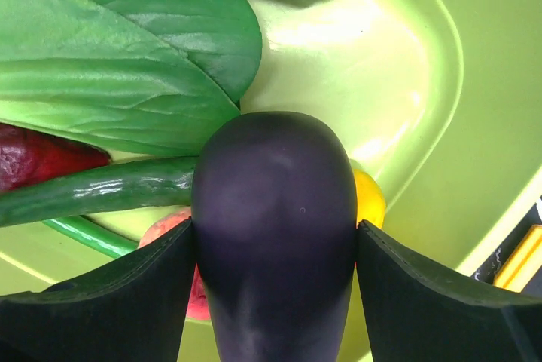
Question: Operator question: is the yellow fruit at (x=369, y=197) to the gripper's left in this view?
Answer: Nope

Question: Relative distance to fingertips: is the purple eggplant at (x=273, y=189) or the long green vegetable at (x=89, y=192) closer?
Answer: purple eggplant

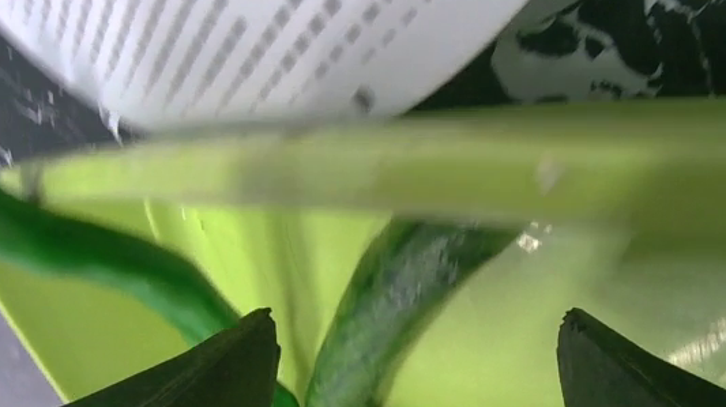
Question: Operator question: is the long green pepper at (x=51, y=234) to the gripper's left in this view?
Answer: Yep

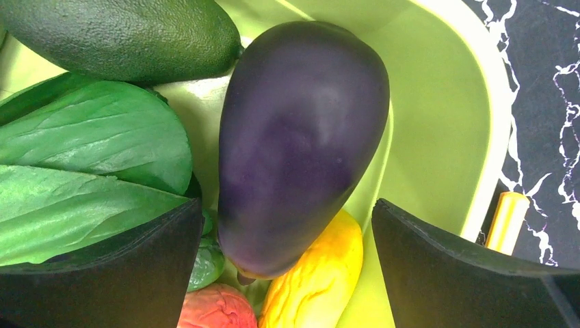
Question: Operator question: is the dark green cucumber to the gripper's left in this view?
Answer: Yep

